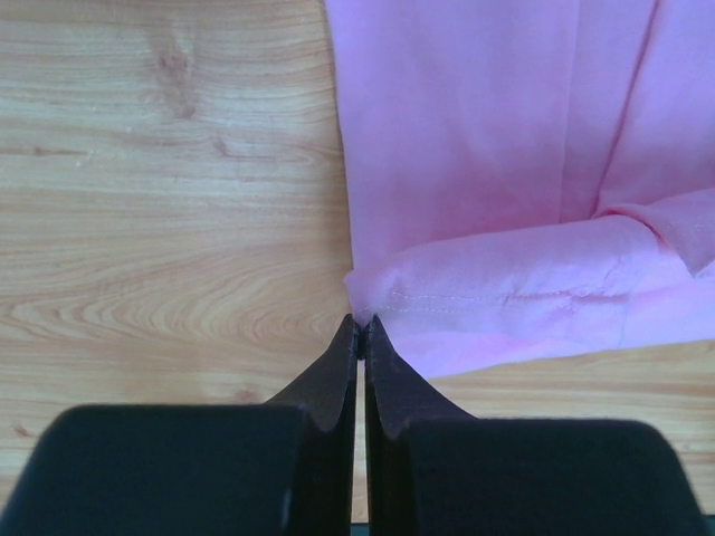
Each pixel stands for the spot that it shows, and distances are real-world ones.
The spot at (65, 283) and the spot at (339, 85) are 162 mm apart.
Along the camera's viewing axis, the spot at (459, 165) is 199 mm out.
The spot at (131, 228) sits 201 mm from the camera.
